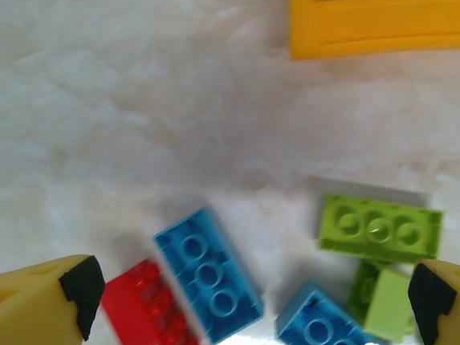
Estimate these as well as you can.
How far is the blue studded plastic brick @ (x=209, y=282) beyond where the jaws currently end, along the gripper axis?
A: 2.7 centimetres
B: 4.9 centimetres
B

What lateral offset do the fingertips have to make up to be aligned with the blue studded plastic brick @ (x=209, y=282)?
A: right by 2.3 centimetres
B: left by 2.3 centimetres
B

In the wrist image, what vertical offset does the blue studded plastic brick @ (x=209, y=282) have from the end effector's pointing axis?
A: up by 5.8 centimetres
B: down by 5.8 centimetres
B

